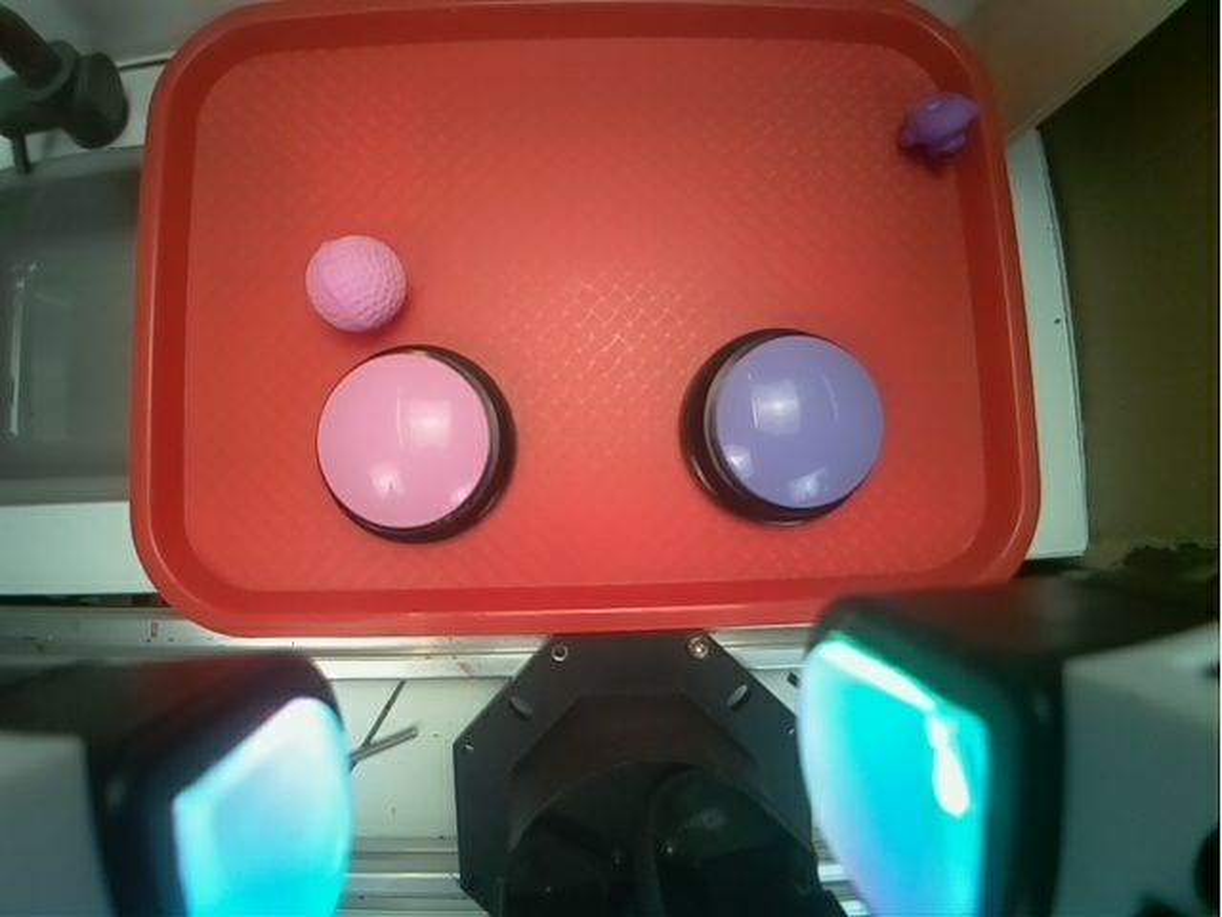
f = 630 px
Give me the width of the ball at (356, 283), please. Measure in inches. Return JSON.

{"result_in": 1.6}

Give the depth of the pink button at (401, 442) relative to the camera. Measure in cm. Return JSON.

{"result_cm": 25.1}

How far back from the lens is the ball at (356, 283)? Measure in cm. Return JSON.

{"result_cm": 25.7}

